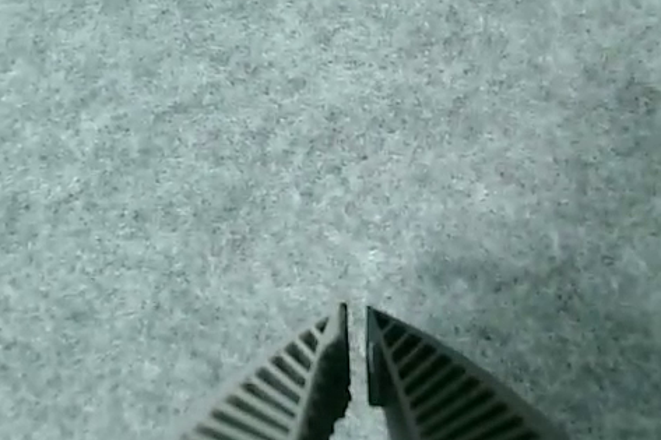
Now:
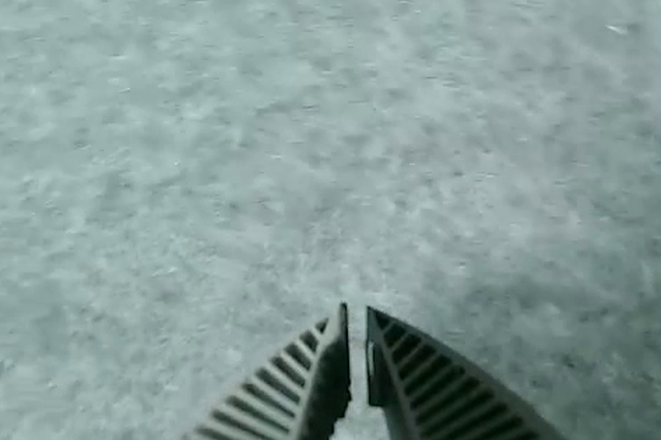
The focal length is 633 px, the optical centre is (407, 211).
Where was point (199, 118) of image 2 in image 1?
[100, 125]
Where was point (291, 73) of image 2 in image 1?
[190, 70]
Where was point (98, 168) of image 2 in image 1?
[2, 187]
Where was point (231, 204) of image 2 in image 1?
[140, 210]
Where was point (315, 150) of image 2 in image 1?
[221, 146]
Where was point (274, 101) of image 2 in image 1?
[175, 100]
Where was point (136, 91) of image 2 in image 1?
[33, 104]
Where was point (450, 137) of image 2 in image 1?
[356, 120]
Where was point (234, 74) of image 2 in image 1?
[131, 77]
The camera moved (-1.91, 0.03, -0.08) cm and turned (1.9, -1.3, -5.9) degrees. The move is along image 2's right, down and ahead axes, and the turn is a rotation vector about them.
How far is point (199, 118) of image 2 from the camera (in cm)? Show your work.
Same point in image 1: (100, 125)
Lens distortion: small
With the camera's turn undone = (100, 125) rotated by (-1.9, 1.3, 5.9) degrees = (128, 117)
Shift in x = 128 - 199 = -71 px
Pixels from centre = 128 - 407 = -279 px
Depth = (focal length · move right - pixels from centre · move ahead) / shift = (633 · (-1.91) - (-279) · (-0.08)) / (-71) = (-1209.03 - 22.32) / (-71) = -1231.35 / (-71) = 17.3 cm
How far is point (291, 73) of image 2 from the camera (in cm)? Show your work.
Same point in image 1: (190, 70)
Lens distortion: small
With the camera's turn undone = (190, 70) rotated by (-1.9, 1.3, 5.9) degrees = (222, 72)
Shift in x = 222 - 291 = -69 px
Pixels from centre = 222 - 407 = -185 px
Depth = (focal length · move right - pixels from centre · move ahead) / shift = (633 · (-1.91) - (-185) · (-0.08)) / (-69) = (-1209.03 - 14.8) / (-69) = -1223.83 / (-69) = 17.7 cm
